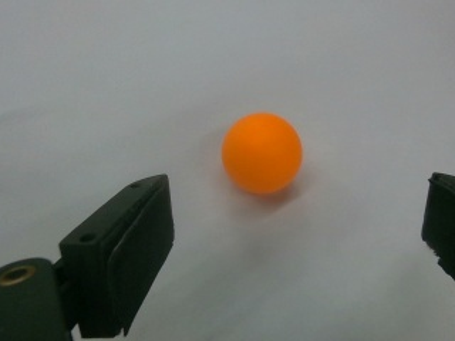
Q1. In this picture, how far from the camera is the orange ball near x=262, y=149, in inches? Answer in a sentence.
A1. Relative to the camera, the orange ball near x=262, y=149 sits at a depth of 5 inches.

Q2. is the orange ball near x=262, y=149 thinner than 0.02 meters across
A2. nope

